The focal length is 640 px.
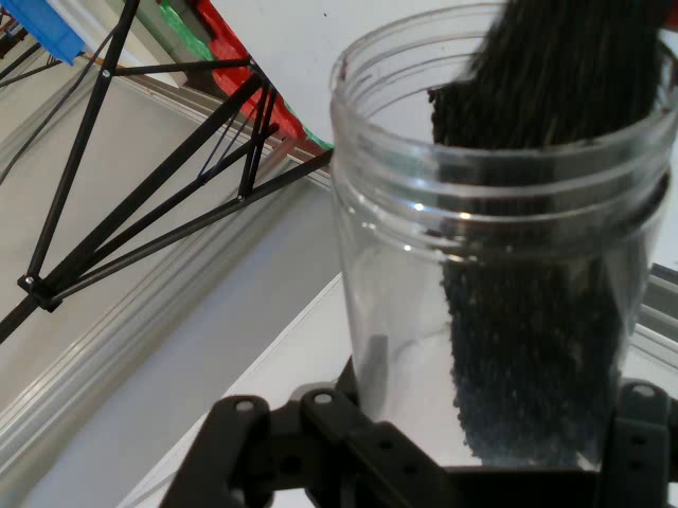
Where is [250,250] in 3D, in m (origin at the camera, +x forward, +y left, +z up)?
(1.132, 0.157, 0.007)

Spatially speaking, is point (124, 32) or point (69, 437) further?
point (69, 437)

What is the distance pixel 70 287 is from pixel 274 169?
40.9 cm

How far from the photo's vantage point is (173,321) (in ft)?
3.71

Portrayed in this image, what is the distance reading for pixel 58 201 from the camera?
0.88m

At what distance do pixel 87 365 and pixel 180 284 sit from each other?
0.21m

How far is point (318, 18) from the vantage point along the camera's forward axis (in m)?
0.54

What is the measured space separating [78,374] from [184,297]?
221mm

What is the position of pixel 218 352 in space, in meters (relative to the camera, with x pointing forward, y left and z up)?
(1.007, 0.189, -0.155)

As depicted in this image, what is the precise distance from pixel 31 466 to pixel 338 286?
66.3 cm

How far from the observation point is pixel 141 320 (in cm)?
112.1

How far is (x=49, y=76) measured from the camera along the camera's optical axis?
287.8 cm

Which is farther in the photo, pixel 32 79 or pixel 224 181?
pixel 32 79

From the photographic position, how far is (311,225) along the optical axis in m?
1.07

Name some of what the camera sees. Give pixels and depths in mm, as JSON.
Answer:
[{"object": "black tripod", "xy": [137, 201], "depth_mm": 893}]

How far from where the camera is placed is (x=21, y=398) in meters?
1.13

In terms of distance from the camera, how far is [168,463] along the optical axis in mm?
907
